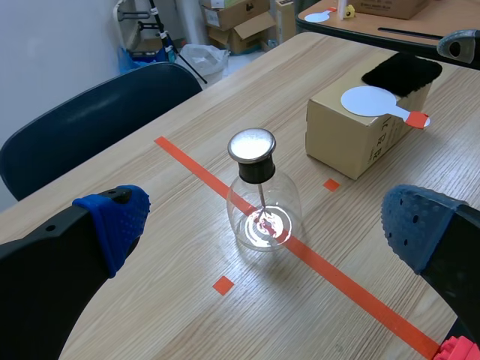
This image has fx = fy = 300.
> Find the true width of the flask. In centimetres, please.
8.2
> Tell me the distance from the viewpoint to the box near [223, 19]. In centimetres, please.
201.4
> Give me the range from the camera to the flask. In centimetres, please.
33.7
